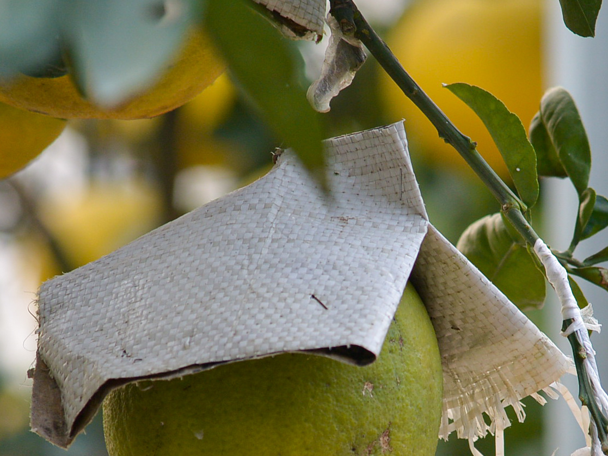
[INFO] the unripe citrus fruit at (x=284, y=449) depth estimate: 56 centimetres
[INFO] measured depth of the woven sack fabric cover at (x=285, y=293): 55 centimetres
